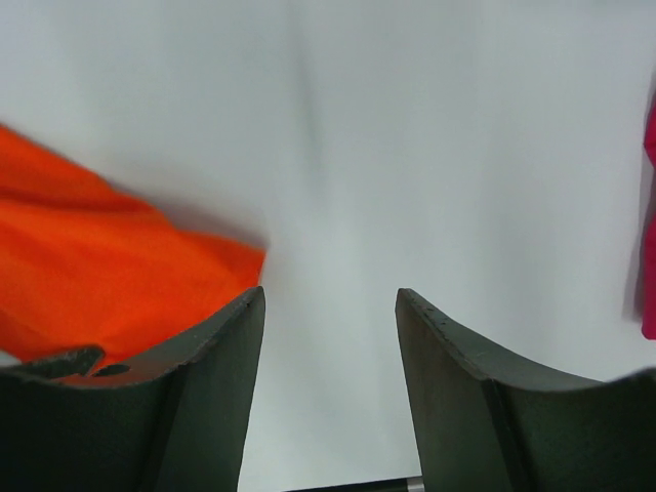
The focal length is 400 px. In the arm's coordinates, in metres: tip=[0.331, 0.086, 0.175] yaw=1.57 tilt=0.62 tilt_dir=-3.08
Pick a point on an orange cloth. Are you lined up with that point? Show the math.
Orange cloth: at (98, 271)
Going straight down, the gripper lands at: (341, 215)
Offset right in the image: about -0.190 m
Offset up in the image: about -0.041 m
Image right, in the arm's axes = (cos(yaw), sin(yaw)) = (cos(1.57), sin(1.57)) = (0.001, 1.000)
Image up, in the arm's axes = (-sin(yaw), cos(yaw)) = (-1.000, 0.001)
Move = offset right * image right + offset up * image up = -0.190 * (0.001, 1.000) + (-0.041) * (-1.000, 0.001) = (0.041, -0.190) m
Target = tip + move = (0.331, 0.086) + (0.041, -0.190) = (0.372, -0.104) m
Length of the move = sqrt(0.041^2 + (-0.190)^2) = 0.194 m
Lined up (within 0.02 m)? 0.194 >= 0.02, so no
